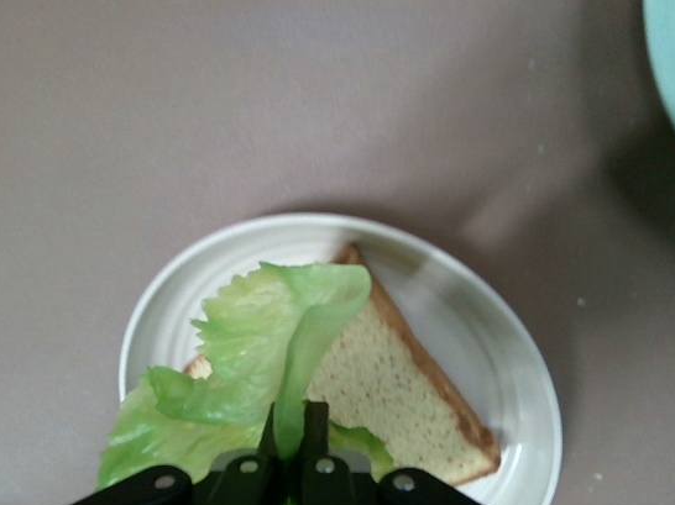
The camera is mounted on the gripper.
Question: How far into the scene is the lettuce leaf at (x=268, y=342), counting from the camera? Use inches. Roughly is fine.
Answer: 6 inches.

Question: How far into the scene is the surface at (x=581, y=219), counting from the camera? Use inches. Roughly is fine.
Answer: 7 inches.

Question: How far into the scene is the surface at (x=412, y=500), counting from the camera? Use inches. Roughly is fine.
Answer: 4 inches.

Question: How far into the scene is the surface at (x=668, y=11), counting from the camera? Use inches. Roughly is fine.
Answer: 6 inches.

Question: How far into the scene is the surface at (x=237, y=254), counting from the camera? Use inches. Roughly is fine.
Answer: 8 inches.

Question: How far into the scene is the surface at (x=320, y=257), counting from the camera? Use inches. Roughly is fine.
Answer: 8 inches.

